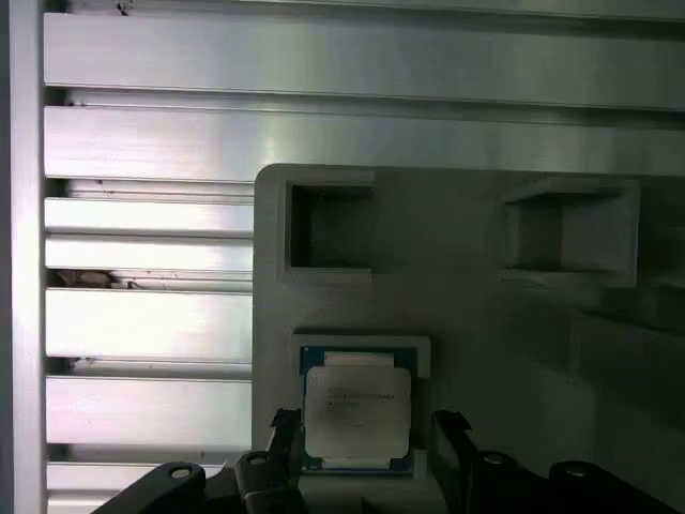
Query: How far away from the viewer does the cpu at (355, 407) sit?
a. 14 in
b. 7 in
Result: b
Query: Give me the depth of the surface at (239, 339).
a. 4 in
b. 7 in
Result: b
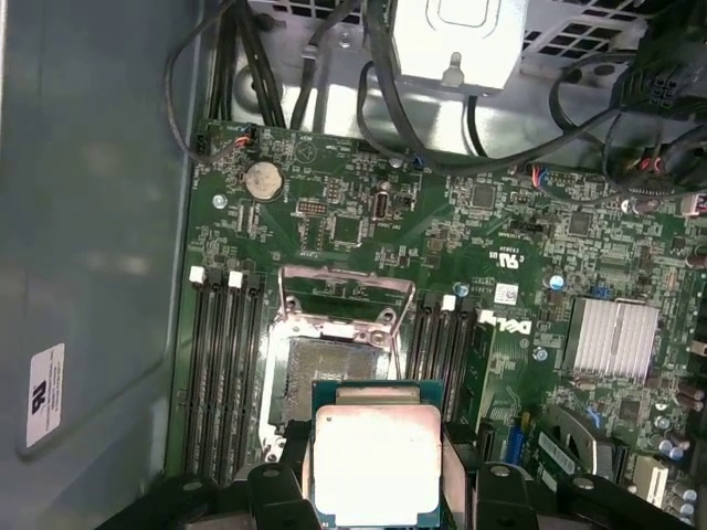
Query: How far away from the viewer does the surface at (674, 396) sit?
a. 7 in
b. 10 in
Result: b
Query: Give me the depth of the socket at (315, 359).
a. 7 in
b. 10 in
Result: b
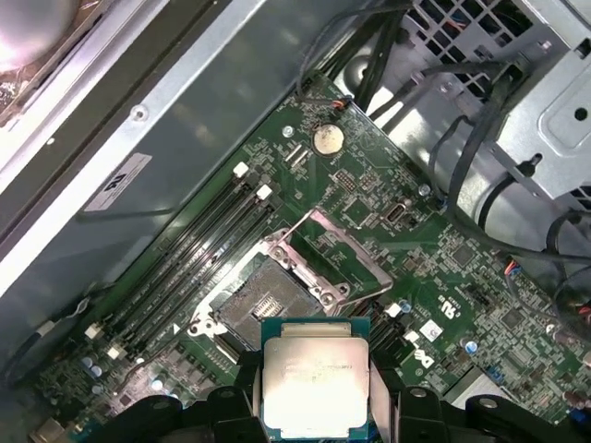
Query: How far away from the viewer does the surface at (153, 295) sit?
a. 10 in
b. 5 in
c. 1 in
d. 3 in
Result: a
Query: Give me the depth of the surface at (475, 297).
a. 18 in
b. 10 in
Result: b
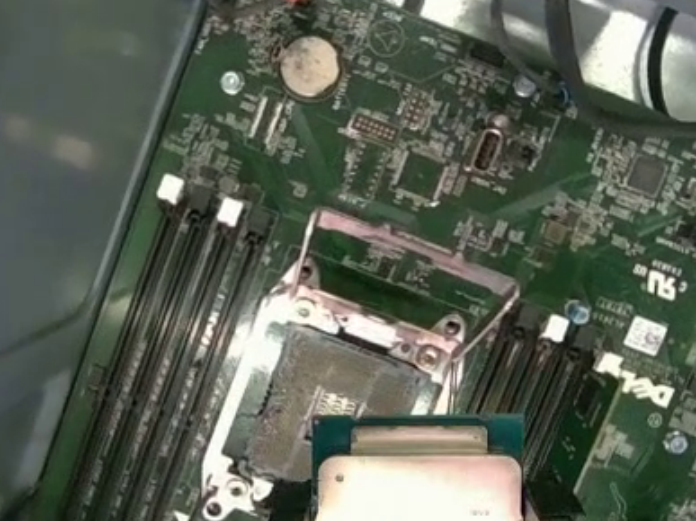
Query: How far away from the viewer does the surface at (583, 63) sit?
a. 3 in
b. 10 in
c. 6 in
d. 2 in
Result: b
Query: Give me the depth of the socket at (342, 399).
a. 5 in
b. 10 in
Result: b
